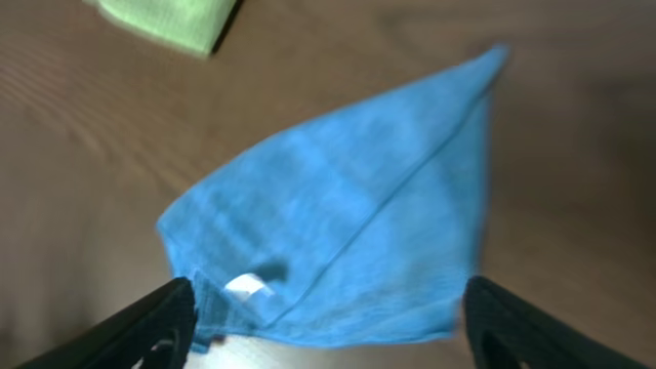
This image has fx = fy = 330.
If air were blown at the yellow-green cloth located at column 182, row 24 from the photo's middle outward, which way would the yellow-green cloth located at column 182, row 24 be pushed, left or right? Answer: Left.
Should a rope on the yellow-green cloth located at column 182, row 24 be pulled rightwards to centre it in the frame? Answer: Yes.
